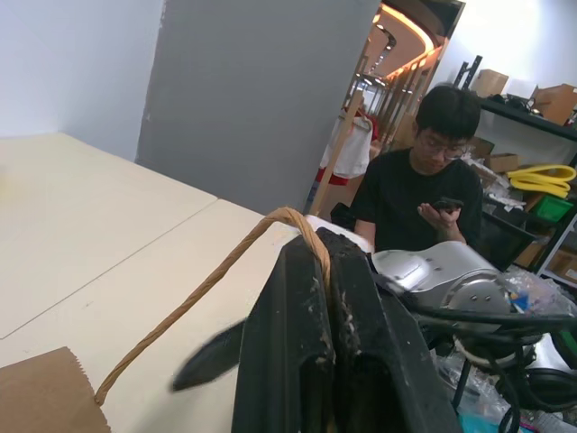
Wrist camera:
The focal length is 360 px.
shallower of the surface at (x=104, y=303) and the surface at (x=334, y=281) ... the surface at (x=334, y=281)
the surface at (x=426, y=207) depth value ... 92.3cm
the surface at (x=334, y=281)–the surface at (x=426, y=207) distance ... 92.5cm
the surface at (x=527, y=380) z-depth ... 26.1cm
